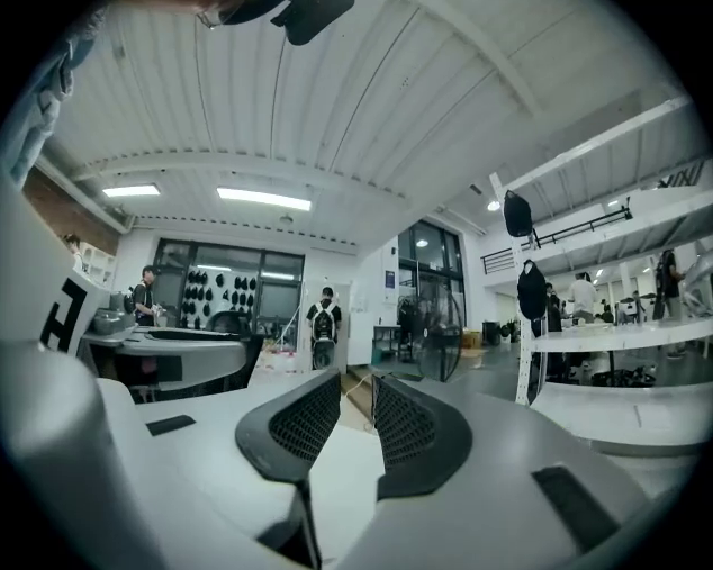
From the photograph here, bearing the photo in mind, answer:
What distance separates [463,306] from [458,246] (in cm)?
236.7

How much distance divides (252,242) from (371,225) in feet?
8.079

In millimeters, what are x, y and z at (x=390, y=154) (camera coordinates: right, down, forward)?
(373, -1431, 1584)

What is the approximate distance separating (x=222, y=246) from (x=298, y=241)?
176.7 centimetres

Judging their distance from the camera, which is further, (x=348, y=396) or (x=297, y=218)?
(x=297, y=218)

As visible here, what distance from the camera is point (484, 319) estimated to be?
5.397 metres

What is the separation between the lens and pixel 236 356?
123 mm

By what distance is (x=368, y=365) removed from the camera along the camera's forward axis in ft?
10.171

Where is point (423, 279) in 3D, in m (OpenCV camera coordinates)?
(2.039, -0.174, 4.980)

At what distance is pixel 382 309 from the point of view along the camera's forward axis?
3896 millimetres

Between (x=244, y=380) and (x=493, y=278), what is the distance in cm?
789.2

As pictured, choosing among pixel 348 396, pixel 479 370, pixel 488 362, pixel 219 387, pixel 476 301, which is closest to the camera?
pixel 219 387

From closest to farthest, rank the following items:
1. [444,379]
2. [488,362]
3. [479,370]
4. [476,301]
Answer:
[444,379] → [479,370] → [488,362] → [476,301]

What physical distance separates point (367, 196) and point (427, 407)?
2294 mm

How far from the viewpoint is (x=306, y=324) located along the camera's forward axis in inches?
113.13

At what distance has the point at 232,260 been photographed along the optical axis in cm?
319.6

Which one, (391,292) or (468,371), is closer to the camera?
(468,371)

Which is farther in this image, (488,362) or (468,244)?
(468,244)

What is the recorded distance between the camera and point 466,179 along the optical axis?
4.880 ft

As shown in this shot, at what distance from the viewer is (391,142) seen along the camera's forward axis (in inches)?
56.29

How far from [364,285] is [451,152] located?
294.5 cm

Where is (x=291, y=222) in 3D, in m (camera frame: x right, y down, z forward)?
(-0.930, -0.908, 2.286)

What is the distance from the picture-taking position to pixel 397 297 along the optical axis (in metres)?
4.167
